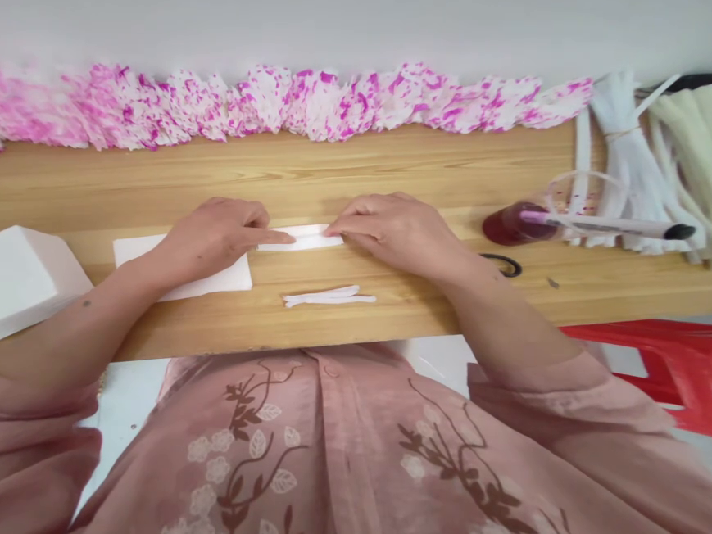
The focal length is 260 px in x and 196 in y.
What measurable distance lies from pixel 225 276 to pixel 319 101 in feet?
0.874

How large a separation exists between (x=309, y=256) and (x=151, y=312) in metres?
0.183

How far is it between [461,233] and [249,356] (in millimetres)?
300

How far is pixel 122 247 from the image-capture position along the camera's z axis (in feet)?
0.708

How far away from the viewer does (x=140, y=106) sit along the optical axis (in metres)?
0.205

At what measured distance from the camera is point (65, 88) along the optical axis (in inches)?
6.35

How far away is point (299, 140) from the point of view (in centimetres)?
30.2

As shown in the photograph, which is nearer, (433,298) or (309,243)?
(309,243)

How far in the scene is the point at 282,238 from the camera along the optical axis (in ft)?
0.777

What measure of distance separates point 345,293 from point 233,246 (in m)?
0.129

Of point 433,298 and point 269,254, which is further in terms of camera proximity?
point 433,298

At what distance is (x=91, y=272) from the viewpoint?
20.4cm

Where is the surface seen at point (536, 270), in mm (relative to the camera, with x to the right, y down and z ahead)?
(187, 4, 352)

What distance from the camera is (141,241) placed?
22.4cm

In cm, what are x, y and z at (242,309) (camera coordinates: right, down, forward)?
(-11.6, 5.9, 24.8)

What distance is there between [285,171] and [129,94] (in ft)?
0.602

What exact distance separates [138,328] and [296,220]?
0.222m

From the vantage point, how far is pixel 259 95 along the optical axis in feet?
0.816

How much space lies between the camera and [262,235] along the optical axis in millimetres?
216

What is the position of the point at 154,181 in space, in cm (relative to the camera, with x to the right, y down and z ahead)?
(-23.2, -13.4, 24.5)
